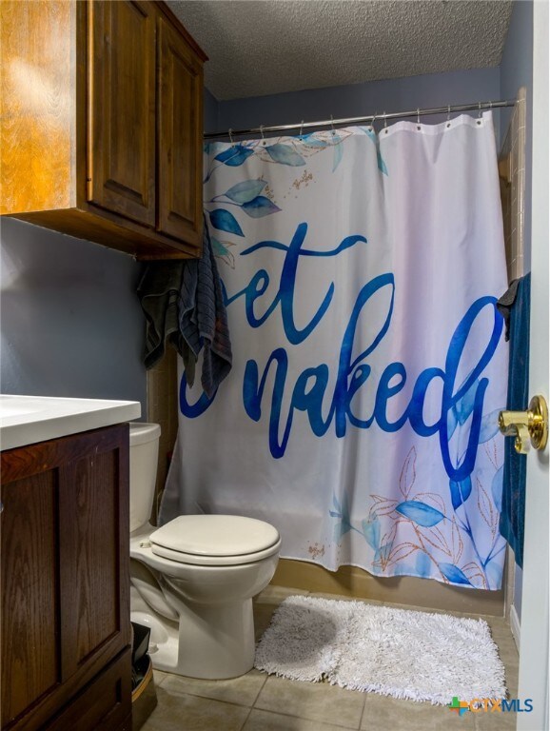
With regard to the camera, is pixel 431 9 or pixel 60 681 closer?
pixel 60 681

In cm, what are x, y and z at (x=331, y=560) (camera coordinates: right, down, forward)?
(24, 82, 210)

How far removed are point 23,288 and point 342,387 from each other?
1.24m

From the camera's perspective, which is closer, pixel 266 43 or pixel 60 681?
pixel 60 681

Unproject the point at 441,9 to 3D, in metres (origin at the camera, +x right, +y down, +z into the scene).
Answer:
(0.66, -1.40, 1.97)

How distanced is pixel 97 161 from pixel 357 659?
175cm

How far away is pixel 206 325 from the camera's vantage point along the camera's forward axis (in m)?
2.04

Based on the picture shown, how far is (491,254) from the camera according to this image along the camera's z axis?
1.92m

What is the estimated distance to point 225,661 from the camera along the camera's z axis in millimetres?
1613

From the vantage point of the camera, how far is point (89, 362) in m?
1.81

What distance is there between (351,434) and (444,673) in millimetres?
893

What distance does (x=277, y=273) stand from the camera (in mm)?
2180

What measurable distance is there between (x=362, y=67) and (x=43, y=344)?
193 cm

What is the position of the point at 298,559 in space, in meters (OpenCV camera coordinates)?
(0.10, 0.84, 2.18)

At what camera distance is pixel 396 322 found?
204 centimetres

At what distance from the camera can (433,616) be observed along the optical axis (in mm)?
1954

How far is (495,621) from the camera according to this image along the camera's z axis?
1949 millimetres

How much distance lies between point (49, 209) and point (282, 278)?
1.05 m

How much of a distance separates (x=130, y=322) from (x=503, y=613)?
1.89 metres

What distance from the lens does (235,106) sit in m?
2.70
